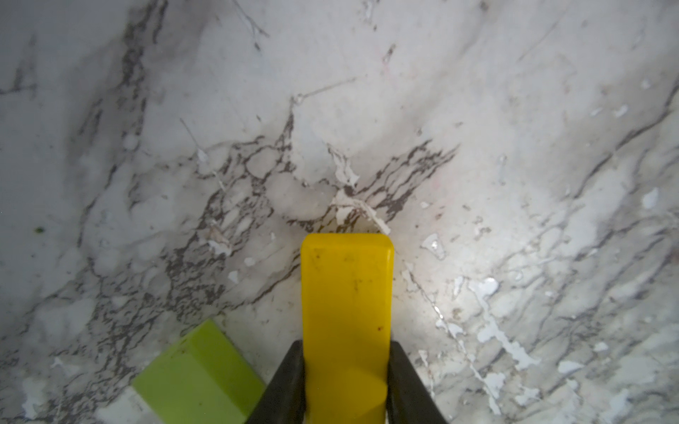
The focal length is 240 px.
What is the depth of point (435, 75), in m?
0.080
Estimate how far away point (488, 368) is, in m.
0.099
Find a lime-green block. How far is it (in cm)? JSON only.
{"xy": [199, 384], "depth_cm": 8.6}
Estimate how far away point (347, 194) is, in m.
0.088
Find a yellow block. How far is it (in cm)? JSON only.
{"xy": [347, 262], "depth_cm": 6.9}
